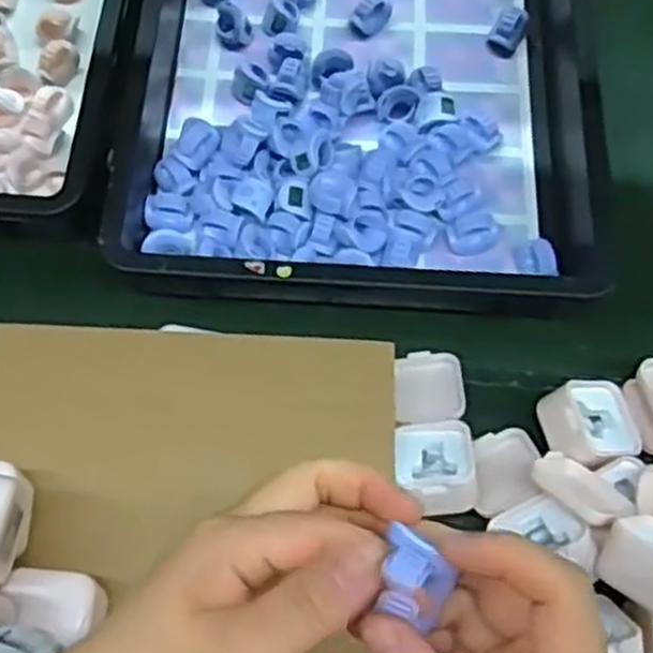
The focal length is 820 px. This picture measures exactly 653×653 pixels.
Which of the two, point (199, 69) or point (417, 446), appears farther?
point (199, 69)

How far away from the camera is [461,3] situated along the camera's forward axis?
768 millimetres

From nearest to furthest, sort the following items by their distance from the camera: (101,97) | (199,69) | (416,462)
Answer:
(416,462) → (101,97) → (199,69)

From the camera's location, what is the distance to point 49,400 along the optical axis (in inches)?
22.86

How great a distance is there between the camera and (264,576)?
0.267 meters

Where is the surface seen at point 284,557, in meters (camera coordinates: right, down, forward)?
(-0.014, 0.075, 0.269)

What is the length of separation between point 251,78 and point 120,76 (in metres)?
0.117

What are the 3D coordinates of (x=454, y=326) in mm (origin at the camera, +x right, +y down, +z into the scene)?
(97, 0, 638)

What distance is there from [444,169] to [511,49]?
0.157 metres

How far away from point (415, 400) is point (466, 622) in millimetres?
302

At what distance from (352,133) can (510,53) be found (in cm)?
17.3

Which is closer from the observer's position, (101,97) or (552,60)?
(101,97)

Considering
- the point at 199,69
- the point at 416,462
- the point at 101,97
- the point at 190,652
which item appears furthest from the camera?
the point at 199,69

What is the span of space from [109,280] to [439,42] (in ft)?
1.222

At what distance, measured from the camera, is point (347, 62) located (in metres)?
0.710

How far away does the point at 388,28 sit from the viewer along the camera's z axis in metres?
0.748

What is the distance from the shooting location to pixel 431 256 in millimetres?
655

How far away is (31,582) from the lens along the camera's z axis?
1.485 feet

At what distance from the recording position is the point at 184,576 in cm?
26.3

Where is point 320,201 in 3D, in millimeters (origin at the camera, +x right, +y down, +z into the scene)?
(-6, -97, 638)

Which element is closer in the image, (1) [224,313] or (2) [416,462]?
(2) [416,462]

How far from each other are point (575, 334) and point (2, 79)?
51.8cm

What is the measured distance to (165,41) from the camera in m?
0.721
